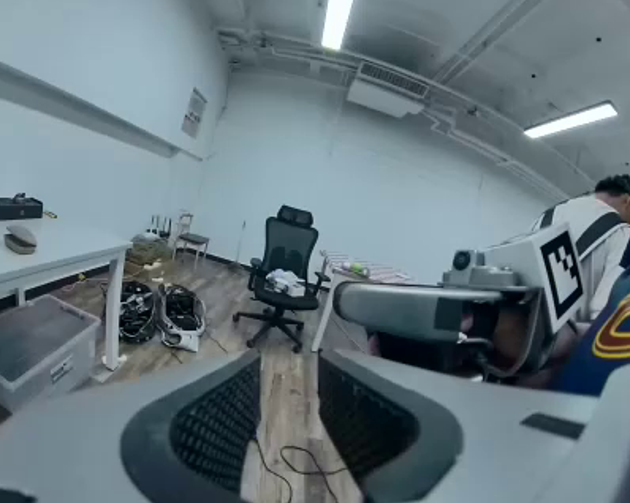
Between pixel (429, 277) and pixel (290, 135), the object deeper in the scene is pixel (429, 277).
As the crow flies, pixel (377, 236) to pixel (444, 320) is 11.5 feet.
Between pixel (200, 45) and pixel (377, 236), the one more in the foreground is pixel (200, 45).
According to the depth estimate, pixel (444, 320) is 0.4 feet from the camera.
